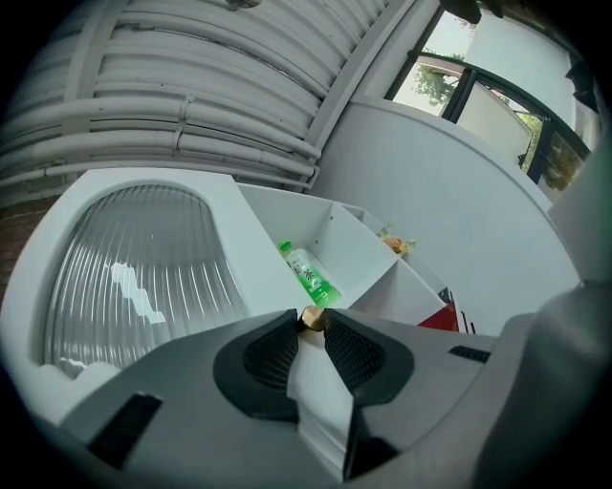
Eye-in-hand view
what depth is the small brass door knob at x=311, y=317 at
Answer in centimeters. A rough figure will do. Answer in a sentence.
The camera is separated from the small brass door knob at x=311, y=317 by 10 centimeters.
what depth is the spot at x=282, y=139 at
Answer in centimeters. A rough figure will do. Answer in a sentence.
The camera is separated from the spot at x=282, y=139 by 84 centimeters.
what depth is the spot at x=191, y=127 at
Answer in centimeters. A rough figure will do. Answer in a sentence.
The camera is separated from the spot at x=191, y=127 by 66 centimeters.
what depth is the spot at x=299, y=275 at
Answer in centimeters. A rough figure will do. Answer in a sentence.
The camera is separated from the spot at x=299, y=275 by 31 centimeters.
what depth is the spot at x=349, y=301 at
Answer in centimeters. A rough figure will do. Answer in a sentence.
The camera is separated from the spot at x=349, y=301 by 18 centimeters.
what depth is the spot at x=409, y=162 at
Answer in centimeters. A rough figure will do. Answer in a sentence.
The camera is separated from the spot at x=409, y=162 by 80 centimeters.
